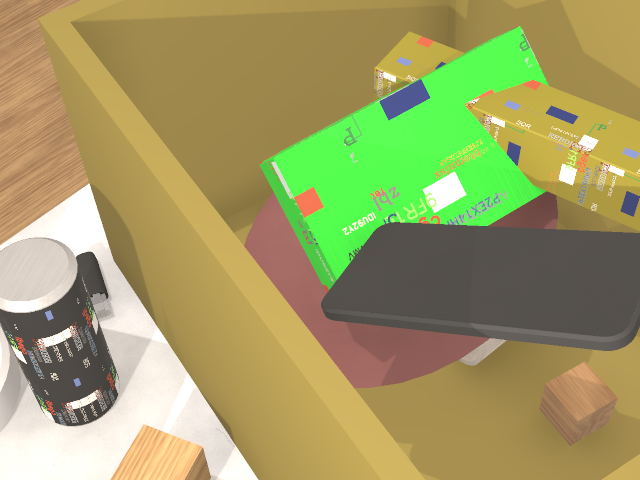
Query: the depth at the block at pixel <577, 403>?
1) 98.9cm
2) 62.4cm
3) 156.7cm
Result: 2
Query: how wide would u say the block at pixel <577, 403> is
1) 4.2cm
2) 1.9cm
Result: 1
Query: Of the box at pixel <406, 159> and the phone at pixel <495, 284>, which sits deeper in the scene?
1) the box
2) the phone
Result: 1
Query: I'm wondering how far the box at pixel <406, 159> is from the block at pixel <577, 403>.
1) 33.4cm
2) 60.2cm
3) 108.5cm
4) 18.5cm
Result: 4
